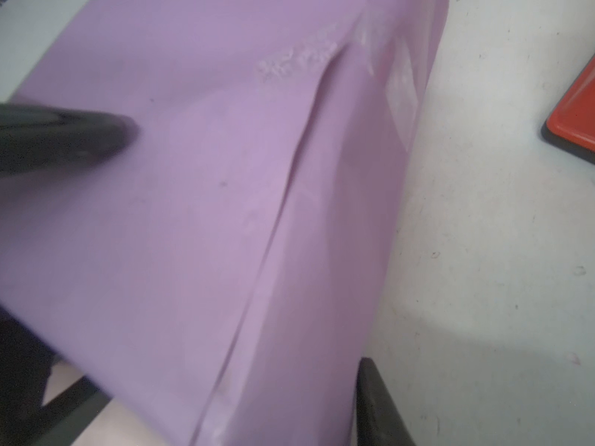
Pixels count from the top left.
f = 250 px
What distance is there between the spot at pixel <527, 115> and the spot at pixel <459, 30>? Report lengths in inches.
2.8

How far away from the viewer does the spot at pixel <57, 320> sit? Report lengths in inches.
2.5

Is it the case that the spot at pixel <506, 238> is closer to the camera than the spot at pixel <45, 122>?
No

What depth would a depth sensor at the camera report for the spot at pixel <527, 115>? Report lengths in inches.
4.6

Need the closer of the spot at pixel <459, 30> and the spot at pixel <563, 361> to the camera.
spot at pixel <563, 361>

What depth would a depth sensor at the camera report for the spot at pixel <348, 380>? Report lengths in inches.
3.0

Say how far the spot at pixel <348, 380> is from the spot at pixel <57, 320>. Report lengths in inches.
3.1

